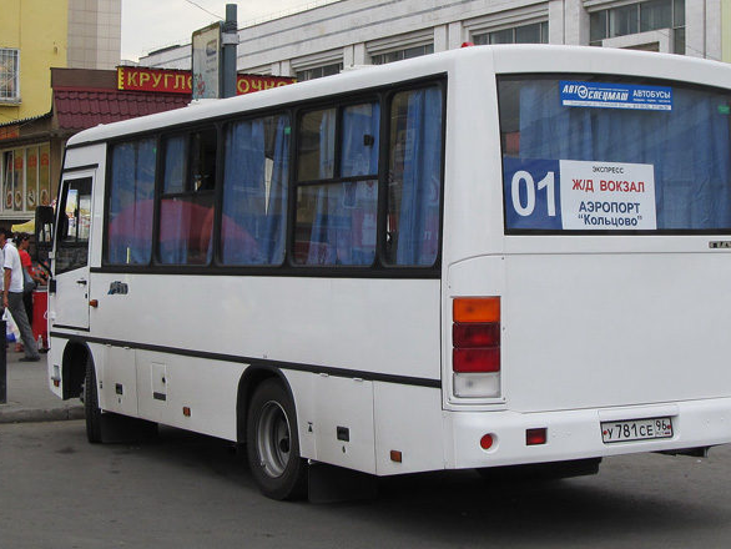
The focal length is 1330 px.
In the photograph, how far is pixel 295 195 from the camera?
8.81 m

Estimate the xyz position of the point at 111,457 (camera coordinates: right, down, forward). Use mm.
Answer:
(-2155, 1548, 11458)

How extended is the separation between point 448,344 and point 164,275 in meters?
3.73

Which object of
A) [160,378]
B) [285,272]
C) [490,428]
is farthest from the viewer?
[160,378]

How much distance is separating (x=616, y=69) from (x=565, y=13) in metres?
45.5

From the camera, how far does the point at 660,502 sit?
9160mm

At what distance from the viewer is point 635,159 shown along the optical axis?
7.96 m

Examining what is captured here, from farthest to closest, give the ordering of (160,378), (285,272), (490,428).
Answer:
(160,378) → (285,272) → (490,428)

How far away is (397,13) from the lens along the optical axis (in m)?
61.5

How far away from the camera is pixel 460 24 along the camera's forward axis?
57.3 meters

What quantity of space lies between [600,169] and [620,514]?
7.80ft

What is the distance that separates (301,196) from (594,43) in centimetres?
4324

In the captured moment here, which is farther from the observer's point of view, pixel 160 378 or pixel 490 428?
pixel 160 378

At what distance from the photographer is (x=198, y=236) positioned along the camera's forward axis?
1003 centimetres

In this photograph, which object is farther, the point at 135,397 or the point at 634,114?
the point at 135,397

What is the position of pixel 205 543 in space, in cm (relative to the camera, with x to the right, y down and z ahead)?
(-93, 157, 789)

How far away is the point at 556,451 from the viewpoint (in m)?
7.50

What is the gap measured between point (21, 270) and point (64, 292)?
666 cm

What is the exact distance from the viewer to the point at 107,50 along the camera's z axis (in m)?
65.7

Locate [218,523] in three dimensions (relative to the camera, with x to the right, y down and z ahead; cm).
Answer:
(-92, 157, 851)

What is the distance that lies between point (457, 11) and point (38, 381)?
4357 centimetres

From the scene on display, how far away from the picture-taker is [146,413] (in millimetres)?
10962

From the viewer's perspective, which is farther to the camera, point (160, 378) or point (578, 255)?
point (160, 378)
